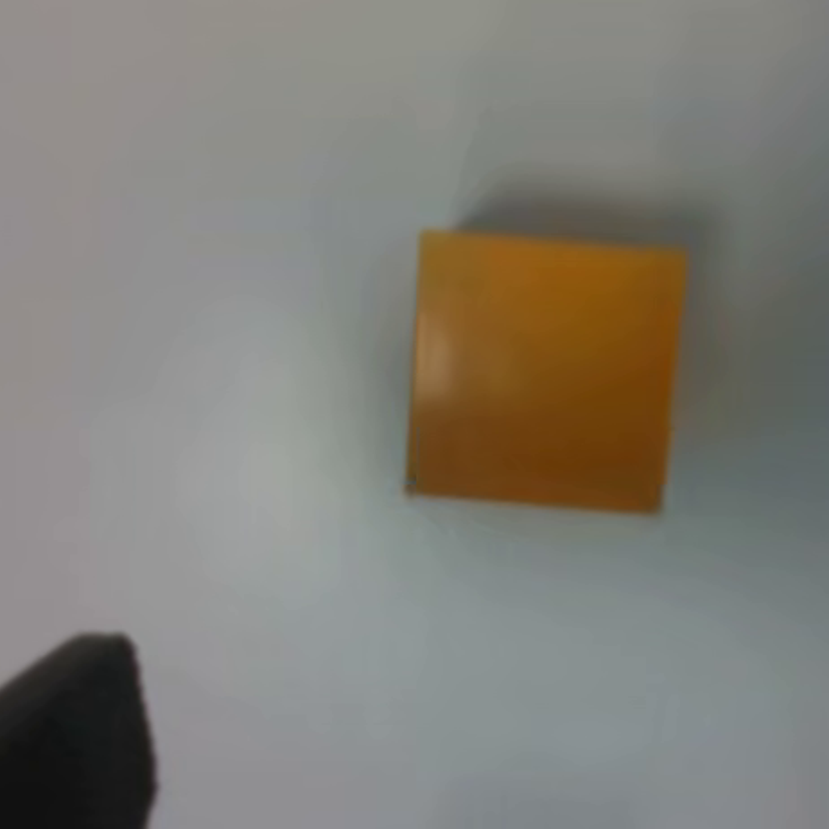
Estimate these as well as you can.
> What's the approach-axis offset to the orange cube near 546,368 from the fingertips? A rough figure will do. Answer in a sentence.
The along-axis distance from the fingertips to the orange cube near 546,368 works out to 2 inches.
